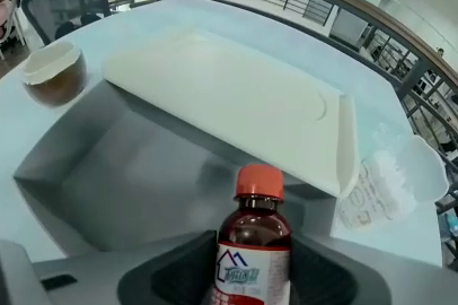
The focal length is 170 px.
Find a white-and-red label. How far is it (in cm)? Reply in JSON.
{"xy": [250, 295], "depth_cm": 7.1}
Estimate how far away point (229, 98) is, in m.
0.146
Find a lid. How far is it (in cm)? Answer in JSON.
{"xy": [255, 180], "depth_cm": 9.9}
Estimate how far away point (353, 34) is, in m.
4.995
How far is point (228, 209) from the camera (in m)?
0.158
